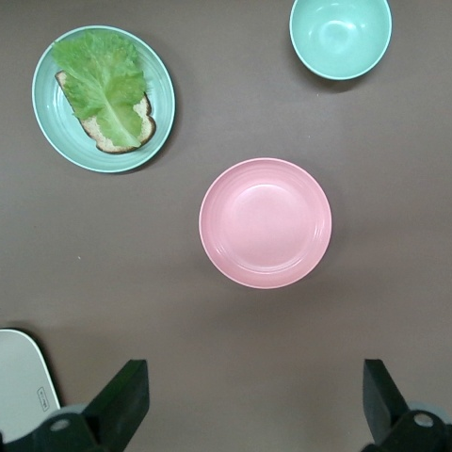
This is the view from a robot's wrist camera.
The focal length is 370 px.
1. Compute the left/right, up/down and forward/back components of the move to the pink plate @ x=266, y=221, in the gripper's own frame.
Left by 1.2 centimeters / up by 4.0 centimeters / forward by 40.5 centimeters.
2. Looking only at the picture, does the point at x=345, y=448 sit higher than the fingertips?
No.
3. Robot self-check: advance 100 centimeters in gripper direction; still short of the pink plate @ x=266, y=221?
No.
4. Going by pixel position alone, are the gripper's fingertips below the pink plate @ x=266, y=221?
Yes.
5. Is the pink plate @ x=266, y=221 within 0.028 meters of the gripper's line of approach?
No.
